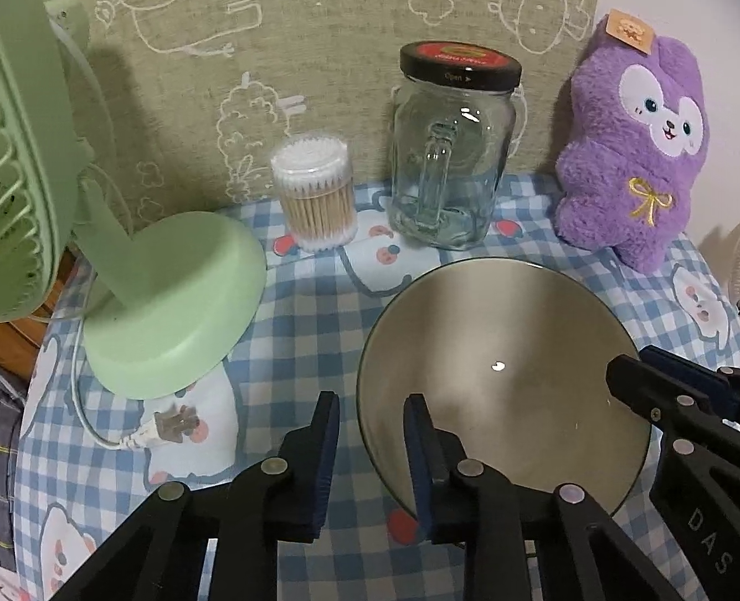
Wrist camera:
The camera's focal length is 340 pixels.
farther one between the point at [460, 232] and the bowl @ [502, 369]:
the point at [460, 232]
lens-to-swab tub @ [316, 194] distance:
21.1 cm
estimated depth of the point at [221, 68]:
19.1 cm
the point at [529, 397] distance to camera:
14.7 cm
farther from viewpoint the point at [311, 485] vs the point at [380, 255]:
the point at [380, 255]
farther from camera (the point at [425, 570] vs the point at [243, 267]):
the point at [243, 267]
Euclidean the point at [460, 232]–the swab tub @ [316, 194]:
10.3 cm
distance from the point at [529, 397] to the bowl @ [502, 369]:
2.0 cm
